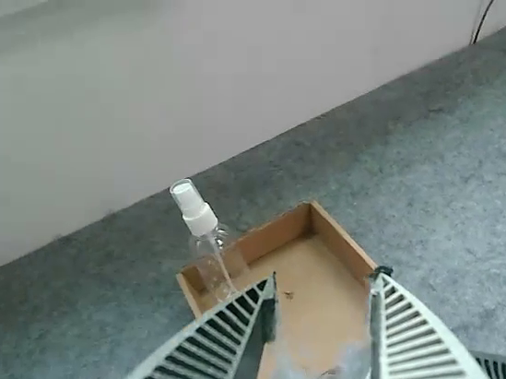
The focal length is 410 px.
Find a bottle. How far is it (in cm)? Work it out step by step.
Position in the image: (220, 263)
Endpoints: (190, 245), (228, 229)
Size in pixels = √((228 − 190)² + (245 − 229)²) = 41 px
True size ≈ 3.3 cm
Distance from the camera = focal length × true size / size in pixels = 410 × 3.3 / 41 = 33.0 cm
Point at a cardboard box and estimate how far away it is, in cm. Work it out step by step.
Position in the image: (323, 267)
Endpoints: (293, 210), (325, 369)
Size in pixels = √((325 − 293)² + (369 − 210)²) = 162 px
True size ≈ 15.5 cm
Distance from the camera = focal length × true size / size in pixels = 410 × 15.5 / 162 = 39.2 cm
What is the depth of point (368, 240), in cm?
43.4
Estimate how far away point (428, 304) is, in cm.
37.8
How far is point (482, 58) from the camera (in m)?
0.623
